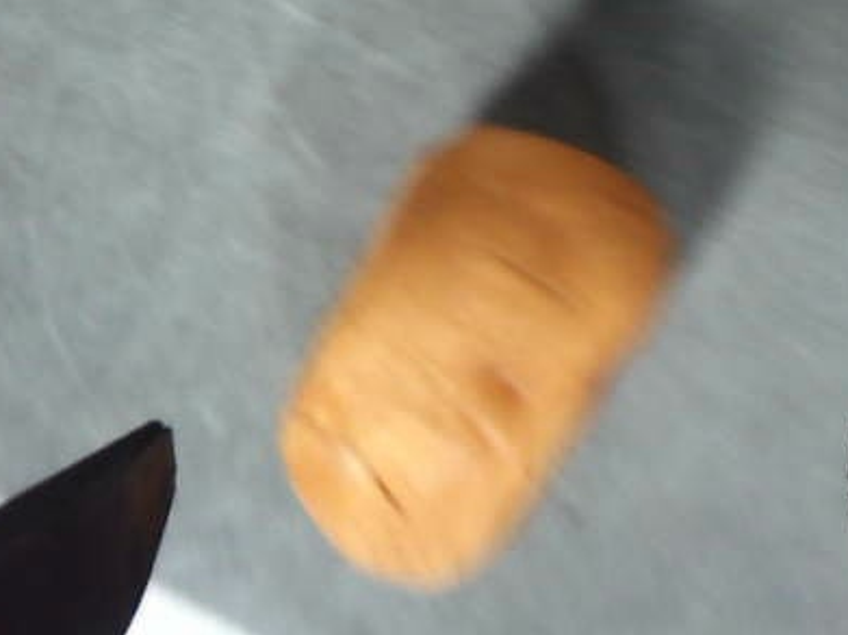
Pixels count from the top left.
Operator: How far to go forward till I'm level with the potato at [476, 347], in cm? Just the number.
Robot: 3.2
